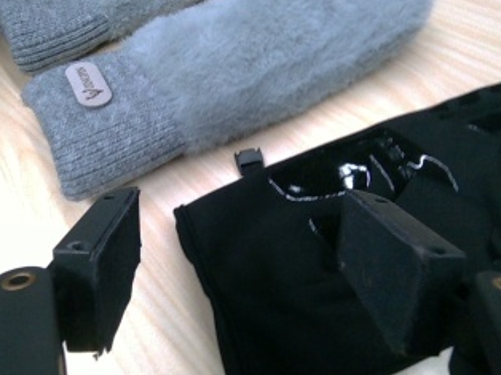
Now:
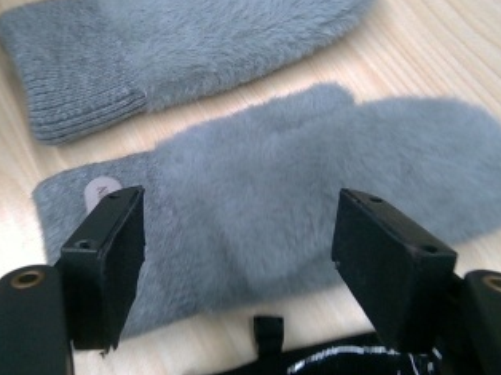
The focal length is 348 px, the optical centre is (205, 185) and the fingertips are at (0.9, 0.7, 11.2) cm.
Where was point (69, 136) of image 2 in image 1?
[47, 60]
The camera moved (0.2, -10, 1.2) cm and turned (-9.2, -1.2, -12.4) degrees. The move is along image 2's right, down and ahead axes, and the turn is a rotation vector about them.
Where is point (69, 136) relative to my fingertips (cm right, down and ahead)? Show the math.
Same point in image 1: (47, 60)
Lens distortion: small
Corrected for the turn = (47, 60) rotated by (9.2, 1.2, 12.4) degrees = (82, -39)
Parallax in y = -39 − 136 = -175 px
Pixels from centre = -39 − 185 = -224 px
Depth = (focal length × move down − pixels from centre × move ahead) ÷ parallax = (348 × (-10) − (-224) × 1.2) ÷ (-175) = (-3480 − (-268.8)) ÷ (-175) = -3211.2 ÷ (-175) = 18.3 cm
Right of the camera = (x − centre x) × depth ÷ focal length = (69 − 205) × 18.3 ÷ 348 = -7.2 cm
Down from the camera = (y − centre y) × depth ÷ focal length = (136 − 185) × 18.3 ÷ 348 = -2.6 cm
From the fingertips = (right, down, depth) − fingertips = (-7.2, -2.6, 18.3) − (0.9, 0.7, 11.2) = (-8.1, -3.3, 7.1) cm
Would closing now pinch that exact spot? no
